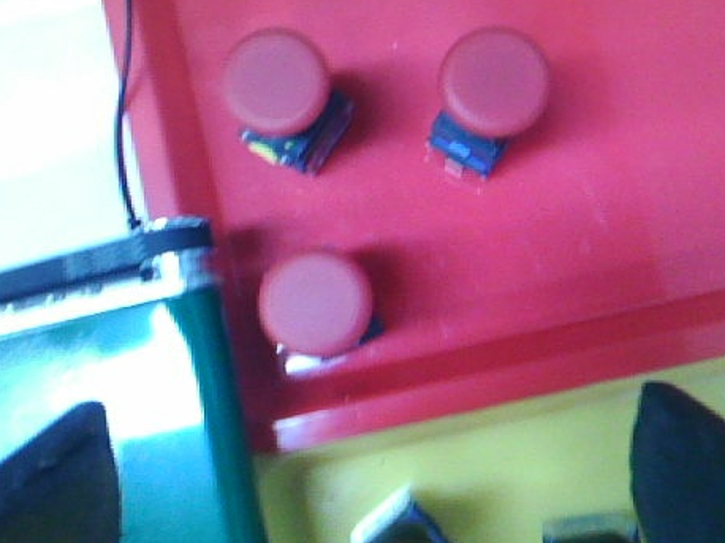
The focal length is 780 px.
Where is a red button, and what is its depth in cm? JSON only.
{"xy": [274, 68], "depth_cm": 26.8}
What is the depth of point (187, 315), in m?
0.270
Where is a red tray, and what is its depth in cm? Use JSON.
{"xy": [683, 214], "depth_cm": 33.2}
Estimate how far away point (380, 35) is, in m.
0.347
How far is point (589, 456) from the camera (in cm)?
32.4
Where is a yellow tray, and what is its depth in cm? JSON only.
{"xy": [501, 470], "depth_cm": 32.6}
